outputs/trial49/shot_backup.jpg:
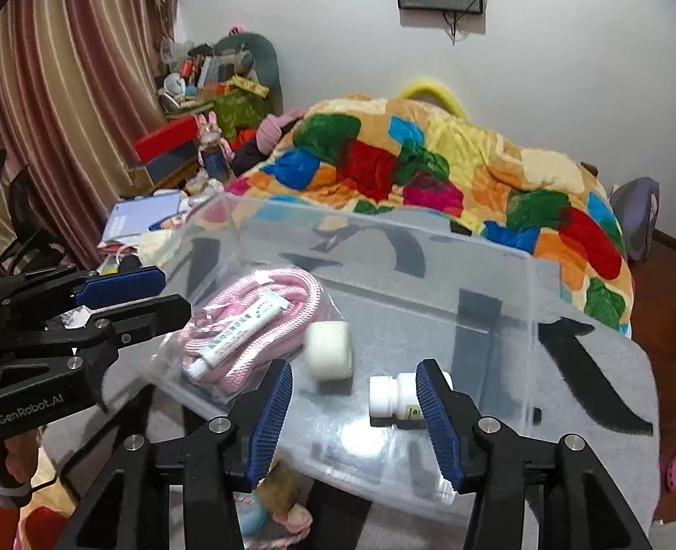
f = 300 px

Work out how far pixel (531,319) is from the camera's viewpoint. Around 13.3 cm
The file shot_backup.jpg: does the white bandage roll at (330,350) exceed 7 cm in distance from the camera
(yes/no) Yes
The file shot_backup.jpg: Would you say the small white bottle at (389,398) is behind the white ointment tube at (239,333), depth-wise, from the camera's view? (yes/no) No
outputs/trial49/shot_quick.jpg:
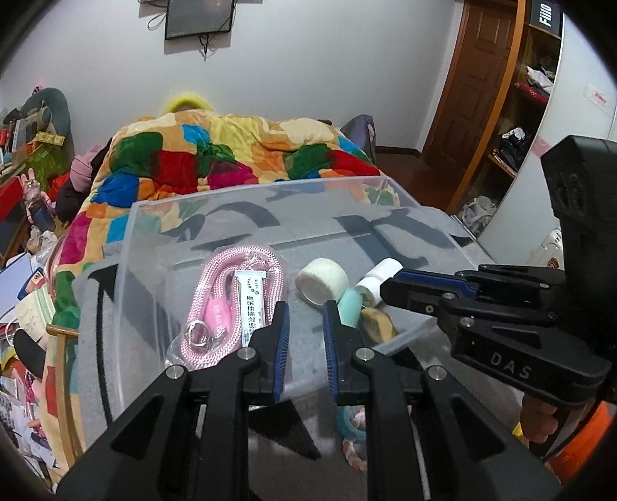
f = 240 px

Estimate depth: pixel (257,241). Around 23.9 cm
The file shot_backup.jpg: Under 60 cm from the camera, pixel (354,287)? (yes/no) Yes
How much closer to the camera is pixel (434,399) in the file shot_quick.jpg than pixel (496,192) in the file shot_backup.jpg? 56.4 cm
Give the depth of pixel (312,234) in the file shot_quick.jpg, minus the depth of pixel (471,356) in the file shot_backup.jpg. 6.4 cm
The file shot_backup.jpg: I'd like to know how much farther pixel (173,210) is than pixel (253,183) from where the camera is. Around 16.4 cm
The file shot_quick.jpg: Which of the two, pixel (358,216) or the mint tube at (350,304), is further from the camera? Pixel (358,216)
